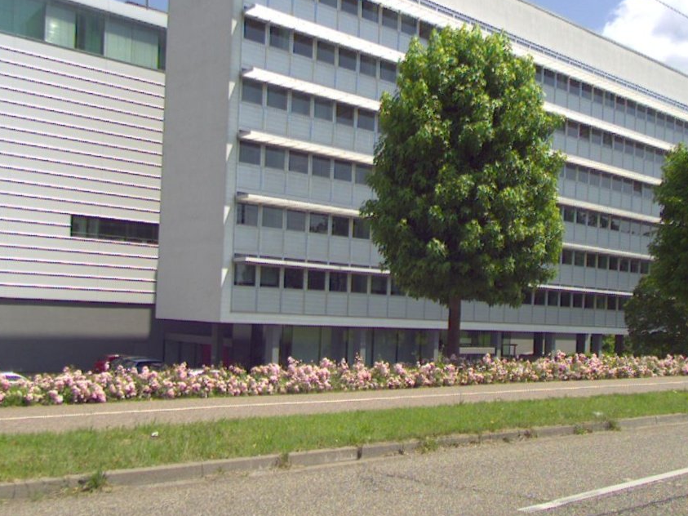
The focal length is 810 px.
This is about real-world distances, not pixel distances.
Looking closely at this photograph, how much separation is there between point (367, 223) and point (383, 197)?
1245 mm

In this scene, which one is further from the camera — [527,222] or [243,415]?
[527,222]

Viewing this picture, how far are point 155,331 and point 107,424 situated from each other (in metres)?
53.1

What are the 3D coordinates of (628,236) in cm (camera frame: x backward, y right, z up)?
(-7406, 2517, 173)

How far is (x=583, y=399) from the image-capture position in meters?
13.7

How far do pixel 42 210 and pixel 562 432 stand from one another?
5064cm

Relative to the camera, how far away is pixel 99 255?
2289 inches

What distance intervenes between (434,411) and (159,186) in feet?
139

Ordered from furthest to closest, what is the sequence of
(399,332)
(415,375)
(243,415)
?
(399,332), (415,375), (243,415)

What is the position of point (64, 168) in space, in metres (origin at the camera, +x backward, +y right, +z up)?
(-56.61, -19.75, 6.04)

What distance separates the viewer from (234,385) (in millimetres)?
14379

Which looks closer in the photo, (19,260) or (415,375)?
(415,375)

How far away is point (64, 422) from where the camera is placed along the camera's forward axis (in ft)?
32.9

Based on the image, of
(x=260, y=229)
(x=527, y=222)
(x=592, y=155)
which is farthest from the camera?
(x=592, y=155)

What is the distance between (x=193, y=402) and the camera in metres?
12.5

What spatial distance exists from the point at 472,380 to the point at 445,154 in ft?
16.1

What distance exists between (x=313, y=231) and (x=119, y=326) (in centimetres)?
1871

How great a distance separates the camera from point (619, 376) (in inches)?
805

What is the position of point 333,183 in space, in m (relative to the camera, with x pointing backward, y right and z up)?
(-50.93, -0.72, 4.44)

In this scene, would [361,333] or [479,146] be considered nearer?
[479,146]

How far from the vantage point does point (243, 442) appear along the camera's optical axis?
8727 mm

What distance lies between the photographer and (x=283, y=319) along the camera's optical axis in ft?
158

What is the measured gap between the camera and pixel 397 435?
375 inches
